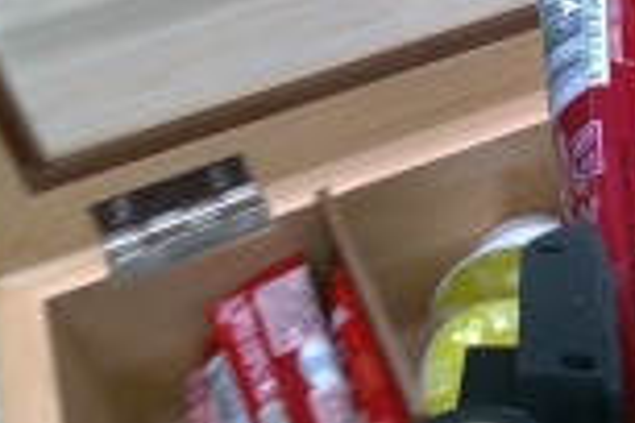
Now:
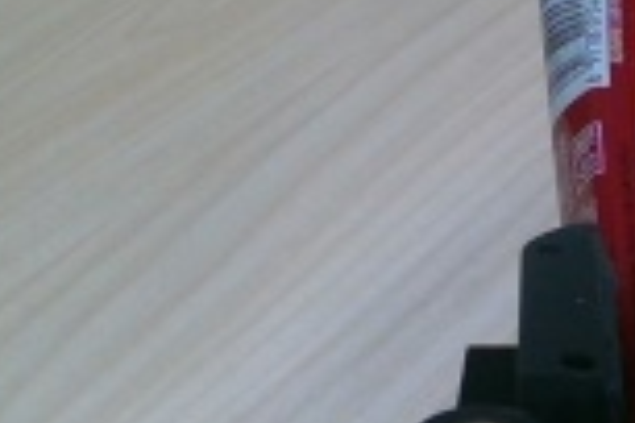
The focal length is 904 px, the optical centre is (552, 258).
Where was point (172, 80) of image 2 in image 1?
out of view
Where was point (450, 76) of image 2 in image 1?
out of view
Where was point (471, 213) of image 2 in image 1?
out of view
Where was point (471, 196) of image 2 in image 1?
out of view
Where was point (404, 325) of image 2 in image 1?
out of view
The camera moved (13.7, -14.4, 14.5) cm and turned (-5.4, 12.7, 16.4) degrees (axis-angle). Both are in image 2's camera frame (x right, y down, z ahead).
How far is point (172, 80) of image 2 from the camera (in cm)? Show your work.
Same point in image 1: out of view, so can't triangulate
Depth: about 26.1 cm
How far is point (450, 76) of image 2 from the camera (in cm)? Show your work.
Same point in image 1: out of view, so can't triangulate
Depth: about 25.9 cm
